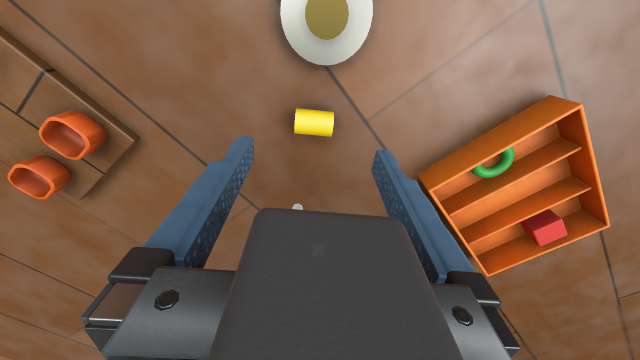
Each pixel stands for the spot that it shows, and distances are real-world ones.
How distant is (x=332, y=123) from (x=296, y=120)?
2.8cm

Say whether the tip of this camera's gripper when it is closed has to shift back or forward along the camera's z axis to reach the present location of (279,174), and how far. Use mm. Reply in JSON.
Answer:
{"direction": "forward", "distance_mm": 70}

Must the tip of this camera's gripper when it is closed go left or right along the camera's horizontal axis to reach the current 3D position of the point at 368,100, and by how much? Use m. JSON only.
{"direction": "right", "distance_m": 0.043}

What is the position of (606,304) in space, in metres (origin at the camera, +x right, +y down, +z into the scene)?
(0.416, 0.181, 0.359)

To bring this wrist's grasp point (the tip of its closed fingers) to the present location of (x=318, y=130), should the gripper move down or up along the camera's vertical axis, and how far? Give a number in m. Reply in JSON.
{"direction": "up", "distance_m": 0.022}

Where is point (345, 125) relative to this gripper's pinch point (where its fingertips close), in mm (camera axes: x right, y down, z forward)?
(25, -30, 45)

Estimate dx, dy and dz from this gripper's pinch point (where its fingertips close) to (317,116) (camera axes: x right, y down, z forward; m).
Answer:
(0.002, -0.032, 0.024)

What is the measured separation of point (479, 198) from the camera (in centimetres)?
22.7

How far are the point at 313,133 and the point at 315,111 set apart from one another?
17 mm

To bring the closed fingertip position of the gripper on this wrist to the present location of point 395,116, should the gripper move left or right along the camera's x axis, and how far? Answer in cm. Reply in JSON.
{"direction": "right", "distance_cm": 6.7}

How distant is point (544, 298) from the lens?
349 millimetres

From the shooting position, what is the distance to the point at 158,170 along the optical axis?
23.3cm

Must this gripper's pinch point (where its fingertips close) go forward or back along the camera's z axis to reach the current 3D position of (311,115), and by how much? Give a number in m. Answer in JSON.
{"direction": "forward", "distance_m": 0.023}

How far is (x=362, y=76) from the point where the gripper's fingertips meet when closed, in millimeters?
77

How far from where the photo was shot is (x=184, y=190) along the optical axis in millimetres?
246

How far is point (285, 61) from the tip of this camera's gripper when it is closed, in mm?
77

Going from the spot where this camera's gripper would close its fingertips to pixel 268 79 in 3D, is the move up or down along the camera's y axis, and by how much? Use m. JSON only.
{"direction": "up", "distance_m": 0.061}

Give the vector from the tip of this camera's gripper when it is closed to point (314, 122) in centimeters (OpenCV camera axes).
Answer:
(-0.1, -2.7, 2.3)

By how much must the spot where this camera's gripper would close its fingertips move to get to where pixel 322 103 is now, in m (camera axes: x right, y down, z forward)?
(0.006, -0.045, 0.035)

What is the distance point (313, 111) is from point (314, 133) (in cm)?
1.7
